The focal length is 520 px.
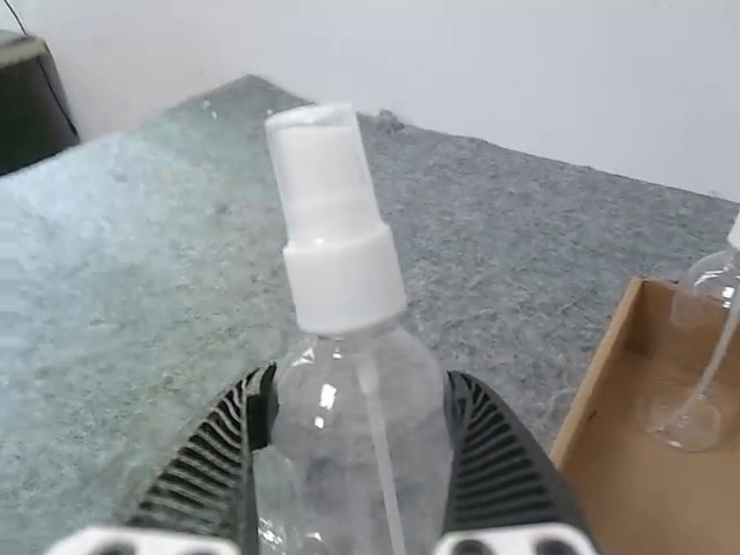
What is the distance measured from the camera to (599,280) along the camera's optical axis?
0.36m

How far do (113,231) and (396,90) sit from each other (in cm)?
31.4

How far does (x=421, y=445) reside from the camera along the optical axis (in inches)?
4.79

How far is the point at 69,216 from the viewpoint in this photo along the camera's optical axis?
0.51m

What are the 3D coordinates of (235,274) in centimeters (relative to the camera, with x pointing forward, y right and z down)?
(39.7, -9.9, 0.0)

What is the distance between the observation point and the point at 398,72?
0.54 metres

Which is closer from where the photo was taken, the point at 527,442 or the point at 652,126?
the point at 527,442

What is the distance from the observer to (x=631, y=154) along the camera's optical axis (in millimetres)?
443

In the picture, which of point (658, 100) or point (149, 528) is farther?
point (658, 100)

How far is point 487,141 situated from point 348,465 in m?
0.46

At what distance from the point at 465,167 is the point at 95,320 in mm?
338

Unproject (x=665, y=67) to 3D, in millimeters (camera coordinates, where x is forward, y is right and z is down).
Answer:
(385, 219, -152)

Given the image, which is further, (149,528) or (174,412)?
(174,412)

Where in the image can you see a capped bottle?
(342, 267)

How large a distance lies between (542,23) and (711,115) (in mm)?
145

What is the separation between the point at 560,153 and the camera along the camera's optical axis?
19.01 inches

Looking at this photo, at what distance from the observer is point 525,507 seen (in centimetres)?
8.4

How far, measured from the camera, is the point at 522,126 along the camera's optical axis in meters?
0.49
